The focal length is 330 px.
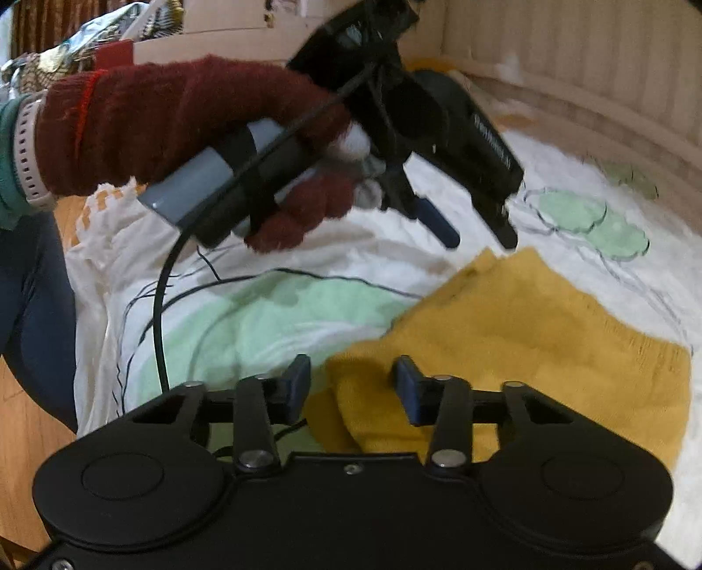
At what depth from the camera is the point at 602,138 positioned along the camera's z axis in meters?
0.840

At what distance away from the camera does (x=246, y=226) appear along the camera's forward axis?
0.131 meters

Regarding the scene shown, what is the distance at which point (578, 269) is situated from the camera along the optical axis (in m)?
0.310

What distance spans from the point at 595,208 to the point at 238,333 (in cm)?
60.4

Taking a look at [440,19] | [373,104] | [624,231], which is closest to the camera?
[373,104]

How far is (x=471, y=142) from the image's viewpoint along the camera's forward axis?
0.453 ft

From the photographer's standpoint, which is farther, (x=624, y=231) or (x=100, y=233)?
(x=624, y=231)

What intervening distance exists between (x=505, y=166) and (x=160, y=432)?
0.174 metres

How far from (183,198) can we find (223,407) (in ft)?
0.255

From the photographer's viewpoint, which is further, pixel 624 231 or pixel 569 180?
pixel 569 180

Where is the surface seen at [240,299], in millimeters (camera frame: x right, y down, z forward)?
(-81, 8, 225)

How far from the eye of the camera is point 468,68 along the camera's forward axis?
43.41 inches

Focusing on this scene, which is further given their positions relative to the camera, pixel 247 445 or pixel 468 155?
pixel 468 155

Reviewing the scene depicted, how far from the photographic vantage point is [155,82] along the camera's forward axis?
98 millimetres

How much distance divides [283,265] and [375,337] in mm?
102

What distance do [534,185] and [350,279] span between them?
487mm

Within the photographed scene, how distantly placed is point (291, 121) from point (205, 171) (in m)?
0.040

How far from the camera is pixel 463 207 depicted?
401 millimetres

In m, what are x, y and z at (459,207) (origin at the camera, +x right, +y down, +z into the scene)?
(0.137, -0.105, 0.401)

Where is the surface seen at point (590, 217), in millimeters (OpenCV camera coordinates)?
(398, -120, 439)

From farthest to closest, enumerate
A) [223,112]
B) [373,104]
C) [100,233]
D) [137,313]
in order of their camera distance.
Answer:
[100,233]
[137,313]
[373,104]
[223,112]

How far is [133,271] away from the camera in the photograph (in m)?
0.240

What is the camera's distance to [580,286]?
28.3cm
